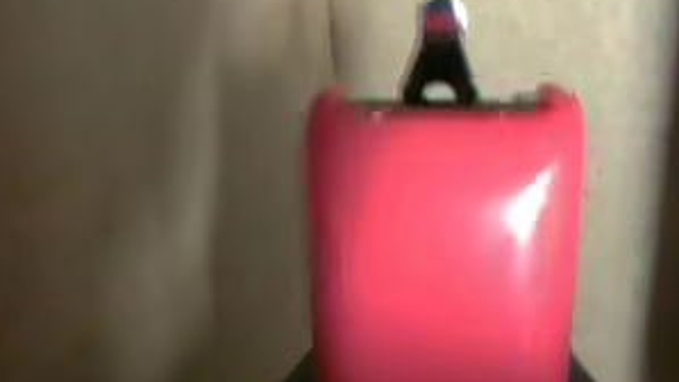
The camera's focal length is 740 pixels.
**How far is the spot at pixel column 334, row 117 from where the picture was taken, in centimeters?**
7 centimeters.

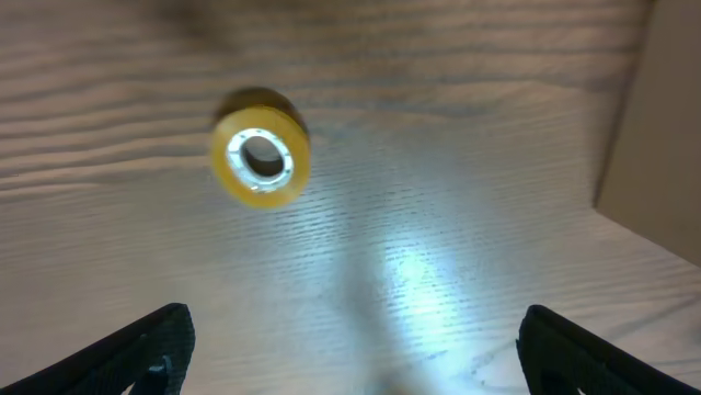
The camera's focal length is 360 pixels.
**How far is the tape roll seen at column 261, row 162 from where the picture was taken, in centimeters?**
21 centimeters.

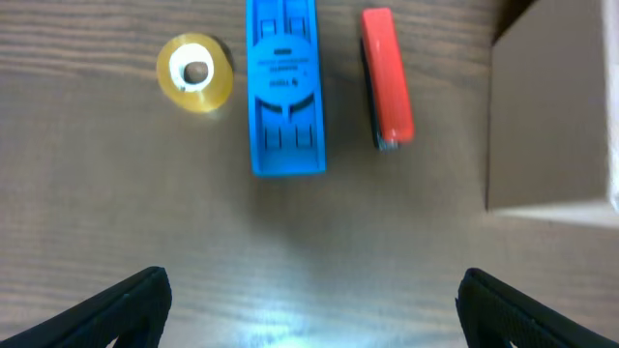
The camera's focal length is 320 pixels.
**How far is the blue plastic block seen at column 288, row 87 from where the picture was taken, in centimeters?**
22 centimeters.

